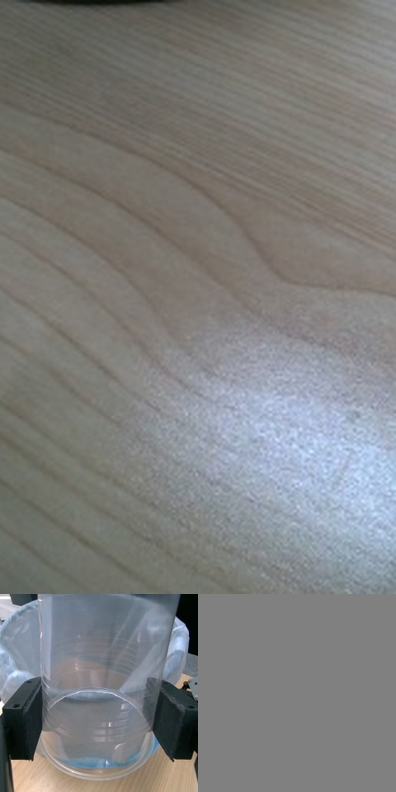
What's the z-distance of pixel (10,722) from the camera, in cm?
About 7.2 centimeters.
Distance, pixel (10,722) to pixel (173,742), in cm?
About 7.3 centimeters.
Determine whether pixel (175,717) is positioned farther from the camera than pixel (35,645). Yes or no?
No.
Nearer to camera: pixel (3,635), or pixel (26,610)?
Pixel (3,635).
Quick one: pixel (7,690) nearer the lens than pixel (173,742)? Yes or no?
No.
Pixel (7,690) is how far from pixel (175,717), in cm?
About 14.9 centimeters.
